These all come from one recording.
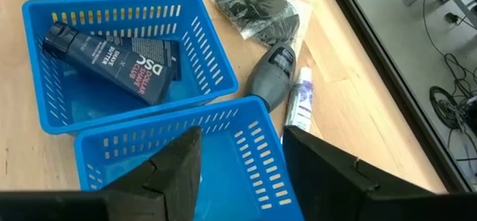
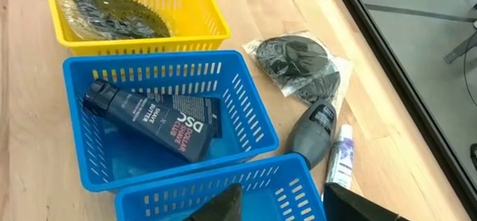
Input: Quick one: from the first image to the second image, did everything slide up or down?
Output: down
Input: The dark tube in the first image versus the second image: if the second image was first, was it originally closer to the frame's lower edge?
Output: yes
